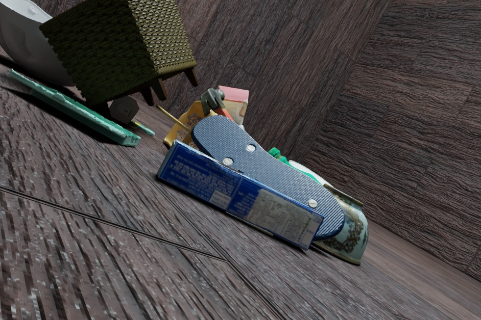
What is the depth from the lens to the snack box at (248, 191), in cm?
63.4
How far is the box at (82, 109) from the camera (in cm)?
73.8
